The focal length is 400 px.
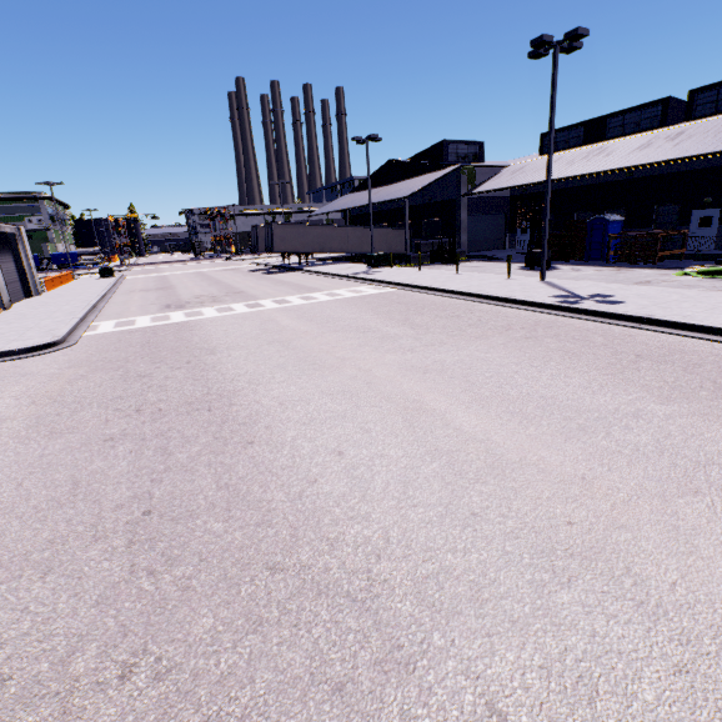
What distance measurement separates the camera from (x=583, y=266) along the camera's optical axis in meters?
24.7

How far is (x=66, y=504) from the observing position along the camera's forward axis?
5.18 m

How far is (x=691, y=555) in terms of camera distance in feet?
12.6

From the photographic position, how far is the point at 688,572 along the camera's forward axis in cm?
366

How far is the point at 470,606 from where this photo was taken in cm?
347

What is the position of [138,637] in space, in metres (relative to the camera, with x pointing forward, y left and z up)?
(3.38, 1.85, -2.29)

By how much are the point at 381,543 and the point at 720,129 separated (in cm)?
3037

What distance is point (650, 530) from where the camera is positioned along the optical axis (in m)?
4.16

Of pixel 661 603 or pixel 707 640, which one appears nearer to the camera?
pixel 707 640

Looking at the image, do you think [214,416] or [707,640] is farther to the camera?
[214,416]

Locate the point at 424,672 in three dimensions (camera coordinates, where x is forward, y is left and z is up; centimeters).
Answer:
(299, -46, -226)

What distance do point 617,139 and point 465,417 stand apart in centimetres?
3448

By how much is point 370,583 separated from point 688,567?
9.43 ft

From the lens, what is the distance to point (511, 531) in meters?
4.26

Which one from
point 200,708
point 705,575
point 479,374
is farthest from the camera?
point 479,374

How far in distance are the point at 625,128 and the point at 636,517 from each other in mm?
37869

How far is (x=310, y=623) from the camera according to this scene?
134 inches

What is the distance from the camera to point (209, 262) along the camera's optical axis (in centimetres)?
6439

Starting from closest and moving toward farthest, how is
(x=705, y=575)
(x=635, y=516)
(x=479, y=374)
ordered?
(x=705, y=575), (x=635, y=516), (x=479, y=374)

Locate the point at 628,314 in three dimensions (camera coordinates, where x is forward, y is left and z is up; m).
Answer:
(11.67, -7.78, 1.38)

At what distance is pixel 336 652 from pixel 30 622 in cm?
275

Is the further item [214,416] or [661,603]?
[214,416]

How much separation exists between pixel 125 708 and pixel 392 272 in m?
26.2
